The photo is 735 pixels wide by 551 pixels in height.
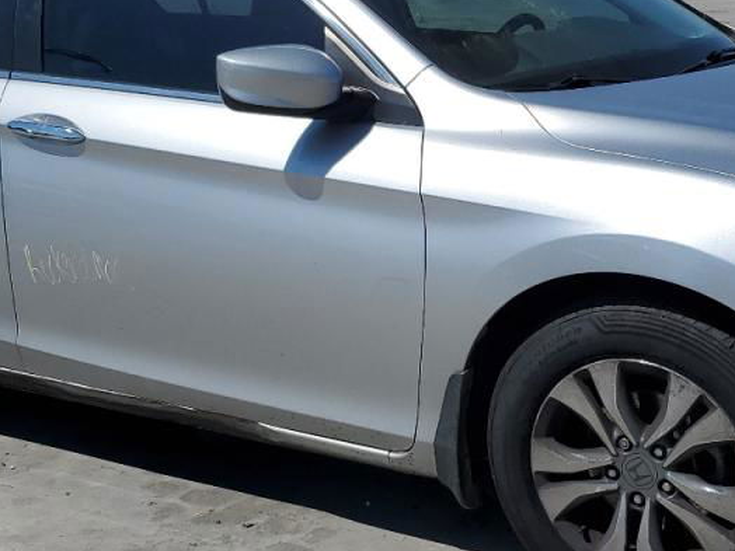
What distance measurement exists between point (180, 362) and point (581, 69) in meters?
1.26

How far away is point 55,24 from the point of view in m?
4.38

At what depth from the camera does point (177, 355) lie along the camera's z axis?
13.5 feet

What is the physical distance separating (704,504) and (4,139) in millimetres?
2151

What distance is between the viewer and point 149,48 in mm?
4196

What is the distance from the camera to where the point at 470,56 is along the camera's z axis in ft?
12.5

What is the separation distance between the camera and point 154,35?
4.20 metres

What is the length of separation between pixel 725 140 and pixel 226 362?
139cm

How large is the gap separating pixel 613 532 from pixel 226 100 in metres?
1.39

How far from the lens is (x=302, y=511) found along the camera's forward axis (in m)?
4.36

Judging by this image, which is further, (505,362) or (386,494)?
(386,494)

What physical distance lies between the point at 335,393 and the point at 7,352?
1151 mm

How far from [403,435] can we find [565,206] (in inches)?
28.6

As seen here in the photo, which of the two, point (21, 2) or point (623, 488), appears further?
point (21, 2)

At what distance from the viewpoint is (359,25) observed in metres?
3.82

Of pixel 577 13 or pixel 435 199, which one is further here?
pixel 577 13

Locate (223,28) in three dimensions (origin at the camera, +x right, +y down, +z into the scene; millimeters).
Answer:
(-363, -625, 4071)

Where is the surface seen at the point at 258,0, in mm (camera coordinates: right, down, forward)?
(-270, -687, 4016)

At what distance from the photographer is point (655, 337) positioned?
329 centimetres

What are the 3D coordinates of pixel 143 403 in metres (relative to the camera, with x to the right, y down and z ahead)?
(-0.60, 0.34, 4.26)

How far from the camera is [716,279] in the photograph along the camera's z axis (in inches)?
125
